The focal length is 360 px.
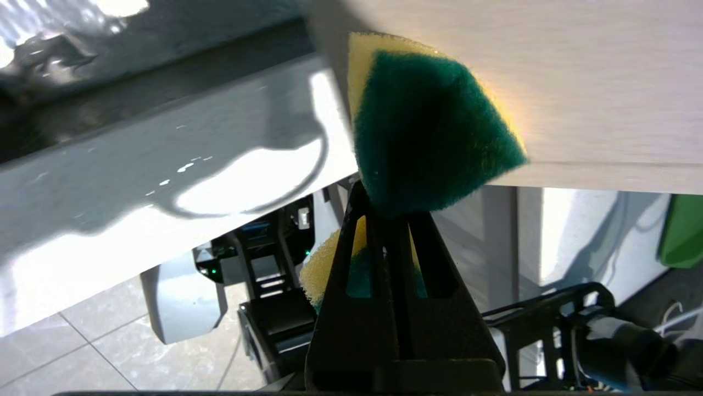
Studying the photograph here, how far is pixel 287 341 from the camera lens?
1.669 feet

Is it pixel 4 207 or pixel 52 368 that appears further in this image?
pixel 52 368

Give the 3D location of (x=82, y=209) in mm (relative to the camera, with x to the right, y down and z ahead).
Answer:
(-176, 5, 230)

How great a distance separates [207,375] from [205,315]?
1.672ft

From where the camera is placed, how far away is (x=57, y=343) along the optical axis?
108.7cm

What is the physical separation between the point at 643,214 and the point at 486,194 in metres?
0.253

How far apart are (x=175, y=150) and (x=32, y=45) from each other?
25.7cm

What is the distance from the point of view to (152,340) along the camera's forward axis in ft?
3.972

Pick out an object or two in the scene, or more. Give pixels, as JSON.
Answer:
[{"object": "board", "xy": [576, 82]}, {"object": "sponge", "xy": [428, 132]}]

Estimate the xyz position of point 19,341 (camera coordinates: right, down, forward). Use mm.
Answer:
(-976, 410, 1040)

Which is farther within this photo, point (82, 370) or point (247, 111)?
point (82, 370)

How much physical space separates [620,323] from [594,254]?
0.113 metres

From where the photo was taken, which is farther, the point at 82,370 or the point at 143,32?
the point at 82,370

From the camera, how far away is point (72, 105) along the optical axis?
0.360 m

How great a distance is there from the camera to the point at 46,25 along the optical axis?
0.352 metres

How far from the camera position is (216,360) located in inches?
52.19

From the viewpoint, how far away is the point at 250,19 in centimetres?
42.9

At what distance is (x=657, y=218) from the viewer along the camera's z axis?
1.915 ft
